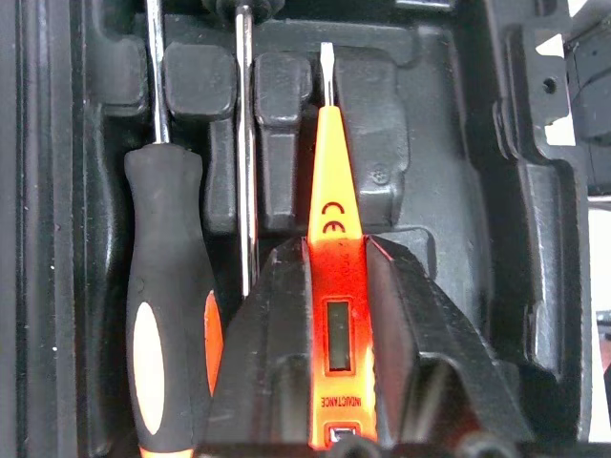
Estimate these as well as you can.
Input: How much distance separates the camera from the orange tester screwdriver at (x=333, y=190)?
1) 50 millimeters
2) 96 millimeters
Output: 2
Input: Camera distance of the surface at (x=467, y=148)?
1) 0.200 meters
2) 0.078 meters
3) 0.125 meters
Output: 3
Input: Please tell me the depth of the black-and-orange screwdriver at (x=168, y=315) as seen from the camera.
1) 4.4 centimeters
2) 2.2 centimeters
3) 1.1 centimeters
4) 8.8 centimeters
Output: 4
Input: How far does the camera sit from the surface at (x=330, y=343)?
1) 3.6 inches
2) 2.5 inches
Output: 1
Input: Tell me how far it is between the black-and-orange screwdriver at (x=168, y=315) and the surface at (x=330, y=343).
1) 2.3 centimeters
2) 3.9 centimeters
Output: 2
